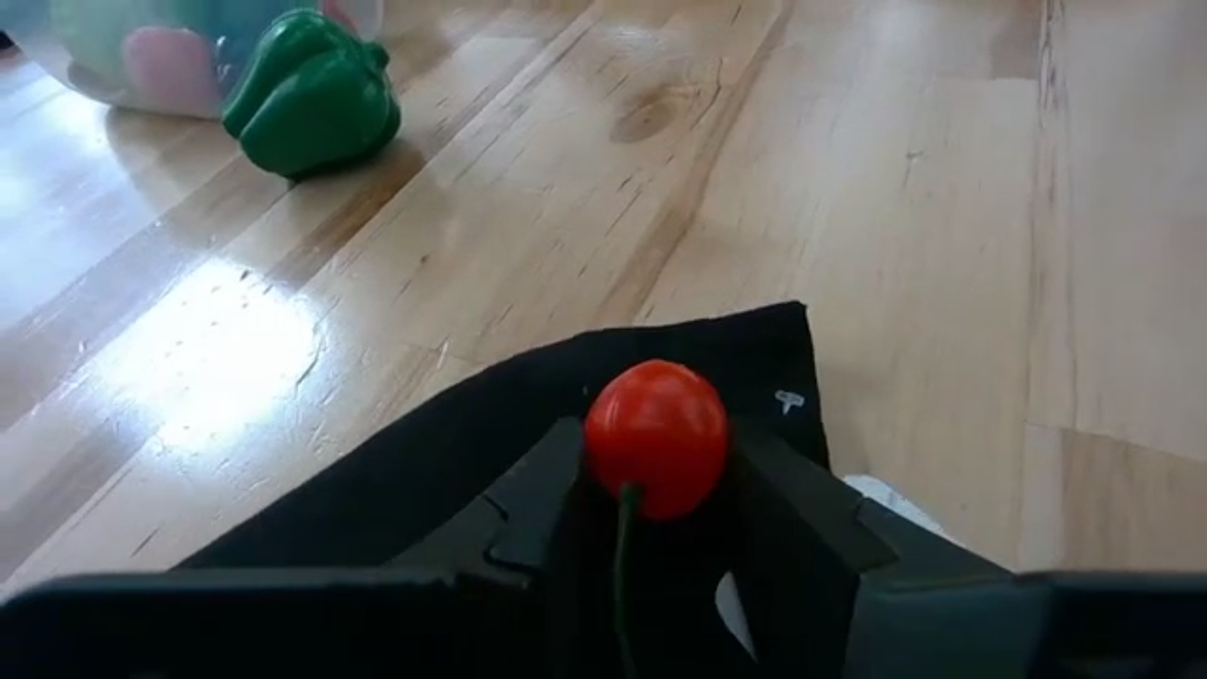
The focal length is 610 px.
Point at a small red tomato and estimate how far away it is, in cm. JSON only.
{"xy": [657, 434], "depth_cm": 8.9}
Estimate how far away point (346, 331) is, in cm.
15.6
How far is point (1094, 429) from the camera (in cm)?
10.4
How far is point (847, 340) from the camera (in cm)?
12.6
